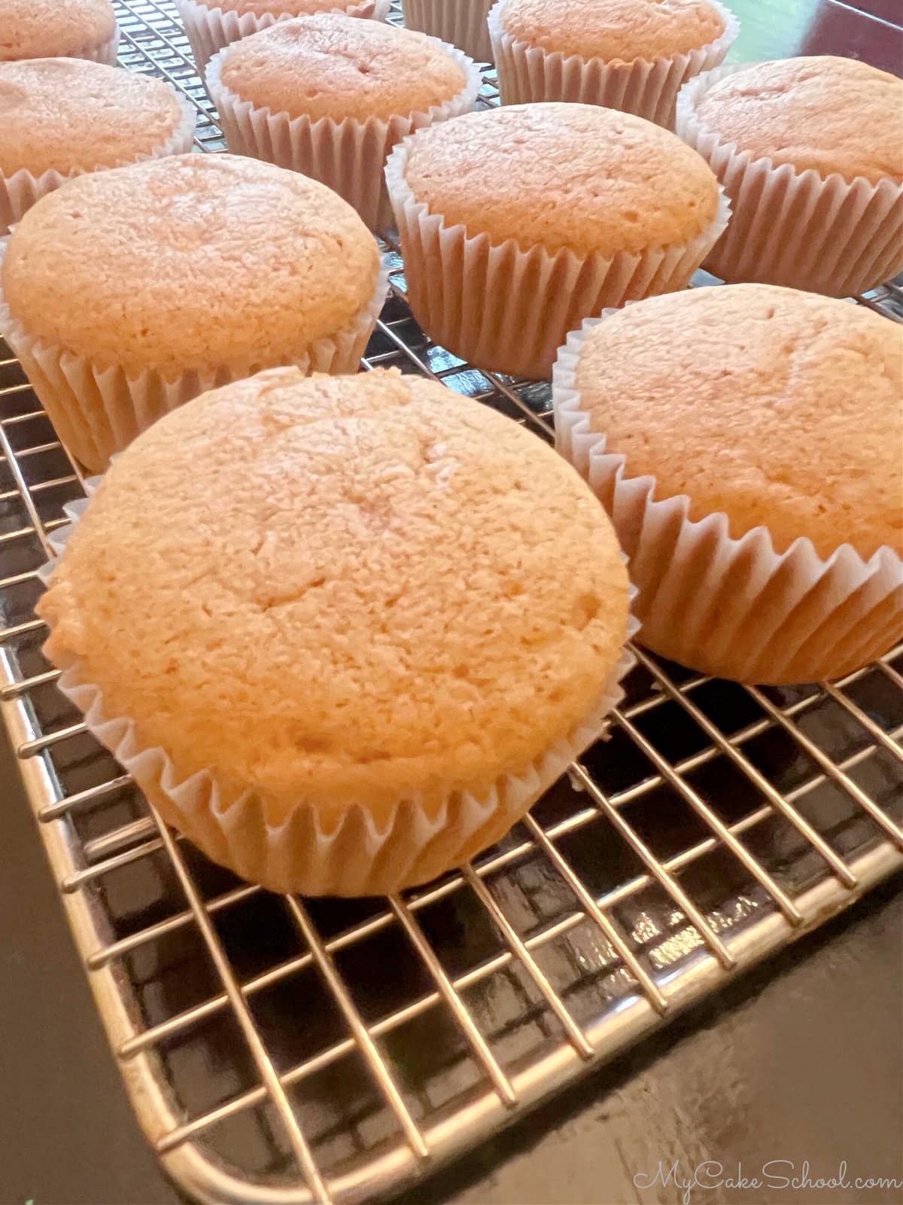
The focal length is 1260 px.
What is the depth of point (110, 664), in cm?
14.6
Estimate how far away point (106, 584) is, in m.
0.150
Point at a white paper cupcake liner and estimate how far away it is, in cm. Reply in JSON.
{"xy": [306, 825], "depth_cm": 14.5}
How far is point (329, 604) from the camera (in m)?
0.145
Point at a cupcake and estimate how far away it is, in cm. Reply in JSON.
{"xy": [342, 624], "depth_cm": 14.4}
